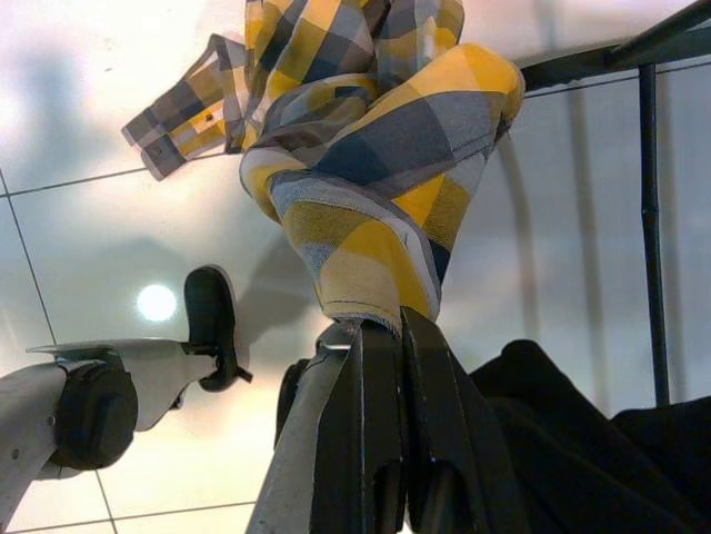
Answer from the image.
distance camera to the spot at pixel (606, 160): 0.622 m
more remote of the spot at pixel (98, 428) and the spot at pixel (104, 49): the spot at pixel (104, 49)
far object the spot at pixel (580, 18) vs the spot at pixel (448, 476): the spot at pixel (580, 18)
lens-to-spot at pixel (194, 353) distance: 0.567 m
the spot at pixel (617, 101) distance from viewpoint: 0.605 m
dist the spot at pixel (98, 428) to the spot at pixel (104, 49): 0.527 m
